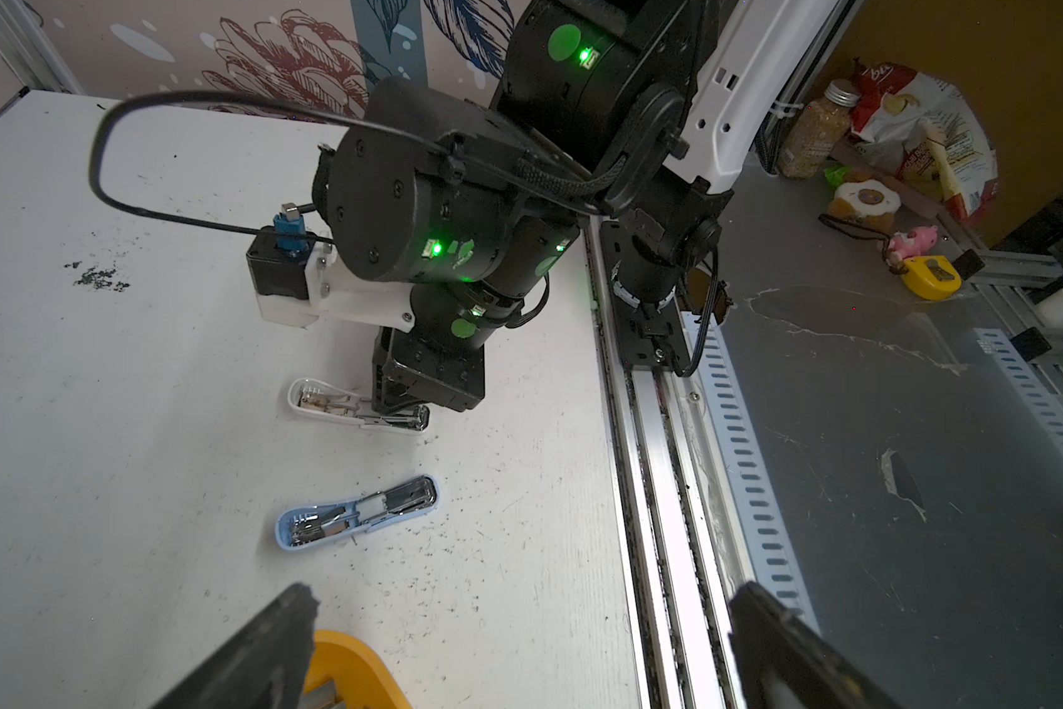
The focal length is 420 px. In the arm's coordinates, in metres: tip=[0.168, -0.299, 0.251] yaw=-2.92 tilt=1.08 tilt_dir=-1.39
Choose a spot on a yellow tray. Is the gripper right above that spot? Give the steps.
Yellow tray: at (346, 664)
Where the gripper would land: (488, 653)
Error right in the picture: about -0.082 m
Error up in the picture: about -0.006 m
Picture right, in the arm's axes = (cos(yaw), sin(yaw)) = (cos(-2.92), sin(-2.92)) = (-0.976, -0.220)
Picture up, in the arm's axes = (-sin(yaw), cos(yaw)) = (0.220, -0.976)
Move = error right * picture right + error up * picture up = -0.082 * (-0.976, -0.220) + (-0.006) * (0.220, -0.976) = (0.079, 0.024) m
Target = tip + move = (0.168, -0.299) + (0.079, 0.024) = (0.247, -0.275) m
Distance to move = sqrt(0.079^2 + 0.024^2) = 0.083 m
Lined up (within 0.02 m)? 0.083 >= 0.02, so no
